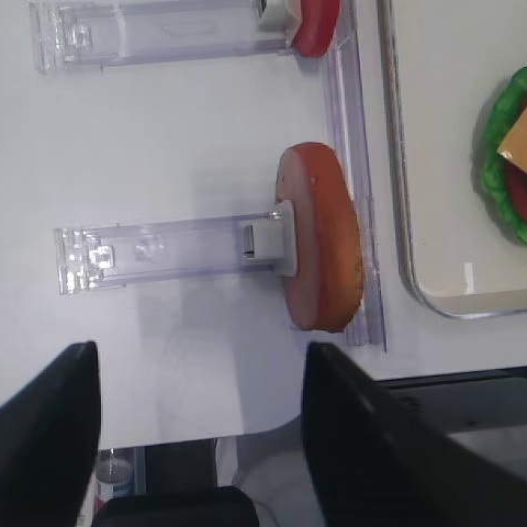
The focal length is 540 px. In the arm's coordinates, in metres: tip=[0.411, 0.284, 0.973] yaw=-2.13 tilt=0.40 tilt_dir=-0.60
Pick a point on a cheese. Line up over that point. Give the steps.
Cheese: at (524, 145)
Spot straight below the gripper: (190, 296)
Gap right in the picture ≈ 0.172 m
Gap up in the picture ≈ 0.079 m
Picture right, in the arm's axes = (cos(yaw), sin(yaw)) = (cos(-2.13), sin(-2.13)) = (-0.531, -0.848)
Picture up, in the arm's axes = (-sin(yaw), cos(yaw)) = (0.848, -0.531)
Move = gap right × picture right + gap up × picture up = 0.172 × (-0.531, -0.848) + 0.079 × (0.848, -0.531) = (-0.024, -0.188) m
New position = tip + move = (0.411, 0.284) + (-0.024, -0.188) = (0.387, 0.096) m
Distance to move = √((-0.024)² + (-0.188)²) = 0.190 m
Lined up before moving (within 0.02 m)? 0.190 ≥ 0.02, so no
